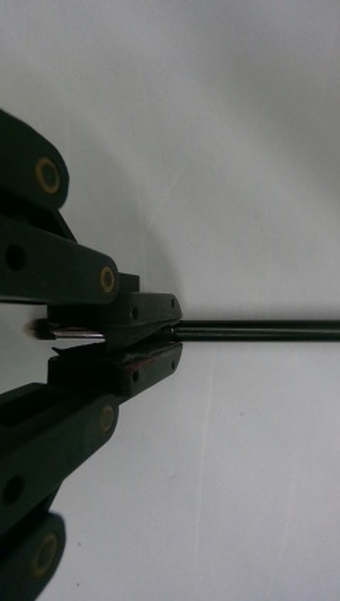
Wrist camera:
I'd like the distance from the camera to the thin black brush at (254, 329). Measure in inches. Around 4.2 inches.
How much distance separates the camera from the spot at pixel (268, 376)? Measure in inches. Around 4.3 inches.
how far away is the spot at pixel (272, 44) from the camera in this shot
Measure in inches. Around 3.9 inches.
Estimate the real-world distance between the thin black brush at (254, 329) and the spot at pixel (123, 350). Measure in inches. Around 1.9 inches.
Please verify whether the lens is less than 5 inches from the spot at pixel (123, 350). Yes.
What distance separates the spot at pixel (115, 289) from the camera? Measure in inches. Around 2.9 inches.
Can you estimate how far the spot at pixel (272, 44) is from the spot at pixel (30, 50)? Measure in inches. Around 3.2 inches.
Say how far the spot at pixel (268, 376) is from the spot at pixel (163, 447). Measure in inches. Around 1.9 inches.
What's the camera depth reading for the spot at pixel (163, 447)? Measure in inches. Around 4.5 inches.
